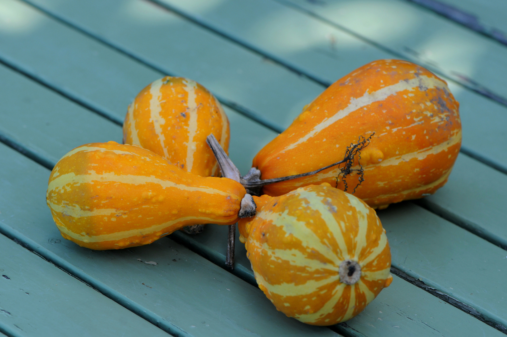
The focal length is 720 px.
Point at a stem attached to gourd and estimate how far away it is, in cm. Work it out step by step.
Pixel: (258, 183)
Edge pixels: (243, 186), (374, 134)
Apparent span = sqrt((374 - 243)^2 + (186 - 134)^2) = 141 px
Physical span: about 8.2 cm
Depth = focal length * physical span / apparent span = 720 * 8.2 / 141 = 41.9 cm
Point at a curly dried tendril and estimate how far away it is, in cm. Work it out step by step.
Pixel: (350, 162)
Edge pixels: (344, 191), (362, 136)
Apparent span = sqrt((362 - 344)^2 + (191 - 136)^2) = 58 px
Physical span: about 3.3 cm
Depth = focal length * physical span / apparent span = 720 * 3.3 / 58 = 41.0 cm
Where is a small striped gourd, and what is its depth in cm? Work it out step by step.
Pixel: (393, 145)
Edge pixels: (253, 163), (458, 114)
Apparent span = sqrt((458 - 253)^2 + (163 - 114)^2) = 211 px
Physical span: about 12.3 cm
Depth = focal length * physical span / apparent span = 720 * 12.3 / 211 = 42.0 cm
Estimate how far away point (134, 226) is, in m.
0.385
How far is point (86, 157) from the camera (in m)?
0.383
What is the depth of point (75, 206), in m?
0.378
